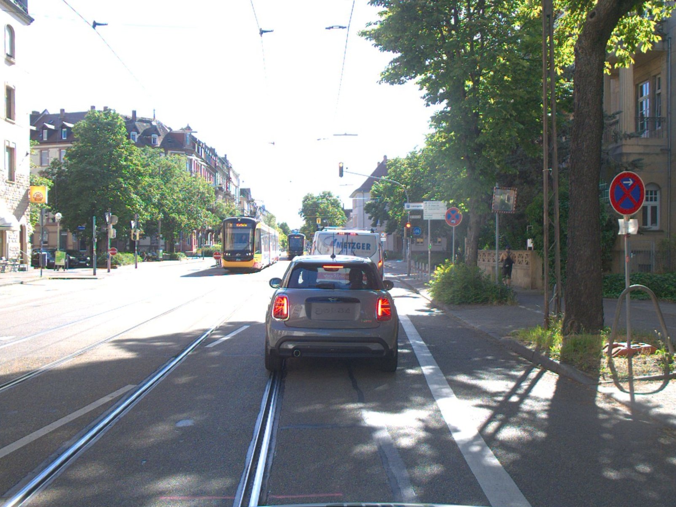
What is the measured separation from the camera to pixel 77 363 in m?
9.29

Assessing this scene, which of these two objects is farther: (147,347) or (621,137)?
(621,137)

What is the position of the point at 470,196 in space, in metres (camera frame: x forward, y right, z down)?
(21.20, 4.14, -1.69)

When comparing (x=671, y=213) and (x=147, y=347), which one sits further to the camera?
(x=671, y=213)

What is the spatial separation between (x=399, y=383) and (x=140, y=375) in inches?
124

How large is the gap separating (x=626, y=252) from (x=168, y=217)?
200ft

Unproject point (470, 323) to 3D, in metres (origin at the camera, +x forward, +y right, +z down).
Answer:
(15.71, 3.05, 1.54)

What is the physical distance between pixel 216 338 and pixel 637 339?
679 centimetres

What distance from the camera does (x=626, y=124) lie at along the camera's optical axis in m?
27.2

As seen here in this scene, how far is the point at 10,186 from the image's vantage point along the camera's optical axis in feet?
133

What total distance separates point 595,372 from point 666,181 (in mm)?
20964

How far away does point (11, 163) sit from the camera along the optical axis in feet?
135

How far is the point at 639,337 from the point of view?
1073cm

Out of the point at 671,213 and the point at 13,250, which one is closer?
the point at 671,213

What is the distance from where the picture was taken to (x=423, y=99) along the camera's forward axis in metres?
22.4

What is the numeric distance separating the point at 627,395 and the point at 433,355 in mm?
3102

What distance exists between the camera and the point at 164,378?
8.42 metres

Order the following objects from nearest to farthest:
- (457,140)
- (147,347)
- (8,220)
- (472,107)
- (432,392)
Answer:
(432,392)
(147,347)
(472,107)
(457,140)
(8,220)

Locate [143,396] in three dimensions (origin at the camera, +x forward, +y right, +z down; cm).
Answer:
(730, -207, 145)

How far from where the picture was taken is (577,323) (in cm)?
1117

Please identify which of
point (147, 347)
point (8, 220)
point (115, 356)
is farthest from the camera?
point (8, 220)

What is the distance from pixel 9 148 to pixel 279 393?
3877cm

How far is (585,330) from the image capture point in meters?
10.5
